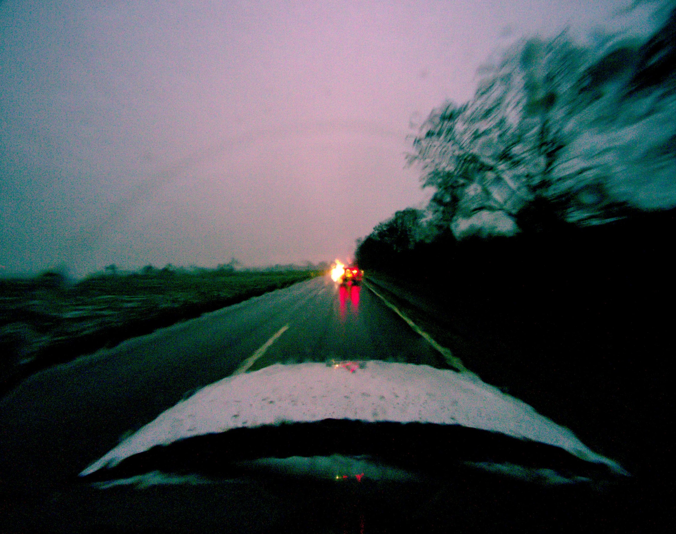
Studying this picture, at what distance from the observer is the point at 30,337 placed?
10533 millimetres

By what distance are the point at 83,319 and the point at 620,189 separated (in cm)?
2583

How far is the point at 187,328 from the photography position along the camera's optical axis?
289 inches

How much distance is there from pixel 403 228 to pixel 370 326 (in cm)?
3437

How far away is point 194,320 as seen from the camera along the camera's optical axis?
8401mm

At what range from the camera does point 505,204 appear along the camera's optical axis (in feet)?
51.1

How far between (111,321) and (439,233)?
2170 cm

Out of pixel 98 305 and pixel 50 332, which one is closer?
pixel 50 332

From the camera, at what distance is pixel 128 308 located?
18191 millimetres

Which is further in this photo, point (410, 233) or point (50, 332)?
point (410, 233)

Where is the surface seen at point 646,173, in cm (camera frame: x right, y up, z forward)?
(755, 226, 627)

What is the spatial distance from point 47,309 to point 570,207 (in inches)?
1343

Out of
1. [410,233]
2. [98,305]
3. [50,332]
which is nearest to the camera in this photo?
[50,332]

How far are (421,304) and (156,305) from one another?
2003 centimetres

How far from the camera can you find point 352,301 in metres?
21.8

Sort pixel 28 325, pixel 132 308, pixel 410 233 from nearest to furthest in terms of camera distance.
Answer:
pixel 28 325 < pixel 132 308 < pixel 410 233

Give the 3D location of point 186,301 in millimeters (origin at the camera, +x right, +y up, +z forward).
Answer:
(-13213, -3027, 21328)

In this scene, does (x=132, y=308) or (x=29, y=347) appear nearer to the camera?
(x=29, y=347)

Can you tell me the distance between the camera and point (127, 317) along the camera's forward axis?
14.4 m

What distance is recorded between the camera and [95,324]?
43.0 feet

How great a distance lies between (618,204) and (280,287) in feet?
72.2

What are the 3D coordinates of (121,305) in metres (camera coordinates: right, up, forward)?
(-18.56, -3.28, 21.24)

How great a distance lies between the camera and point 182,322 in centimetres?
783
